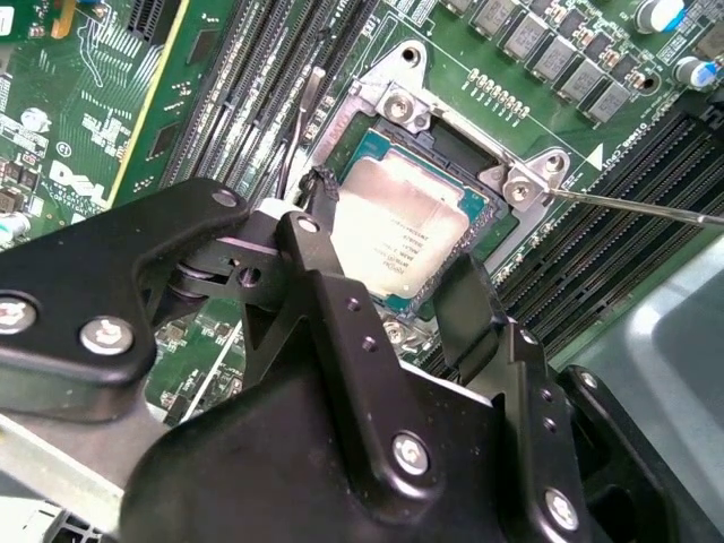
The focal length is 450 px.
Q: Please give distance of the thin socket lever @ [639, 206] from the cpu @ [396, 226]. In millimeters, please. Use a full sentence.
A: Measured in 3D, the distance from the thin socket lever @ [639, 206] to the cpu @ [396, 226] is 70 mm.
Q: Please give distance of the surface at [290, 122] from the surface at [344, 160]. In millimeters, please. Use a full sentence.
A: Measured in 3D, the distance from the surface at [290, 122] to the surface at [344, 160] is 21 mm.
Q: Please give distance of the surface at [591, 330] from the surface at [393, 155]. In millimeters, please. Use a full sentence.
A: Measured in 3D, the distance from the surface at [591, 330] to the surface at [393, 155] is 104 mm.
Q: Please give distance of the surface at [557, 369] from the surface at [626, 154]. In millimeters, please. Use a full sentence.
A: Measured in 3D, the distance from the surface at [557, 369] to the surface at [626, 154] is 88 mm.
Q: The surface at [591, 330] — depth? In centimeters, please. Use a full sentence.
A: The depth of the surface at [591, 330] is 17.2 cm.
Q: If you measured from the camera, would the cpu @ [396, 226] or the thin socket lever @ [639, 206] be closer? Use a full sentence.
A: From the camera's viewpoint, the closer of the cpu @ [396, 226] and the thin socket lever @ [639, 206] is the thin socket lever.
